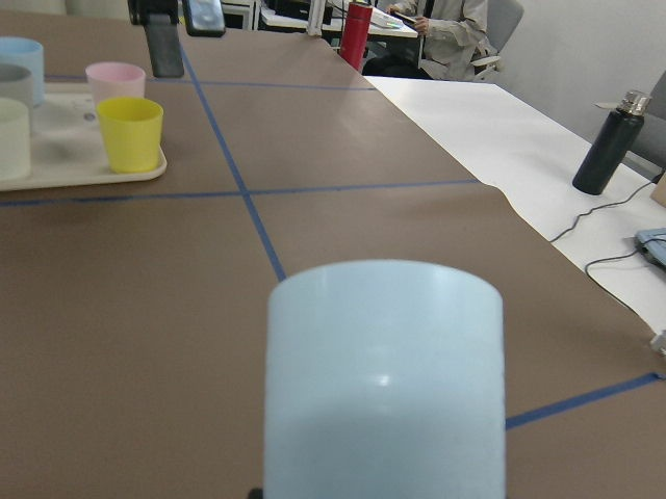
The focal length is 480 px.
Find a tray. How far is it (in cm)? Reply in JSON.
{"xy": [68, 151], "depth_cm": 64.3}
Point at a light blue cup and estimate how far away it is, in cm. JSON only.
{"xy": [385, 356], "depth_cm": 10.2}
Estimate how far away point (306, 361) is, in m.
0.108
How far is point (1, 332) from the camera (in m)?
0.402
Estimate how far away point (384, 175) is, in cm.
75.4
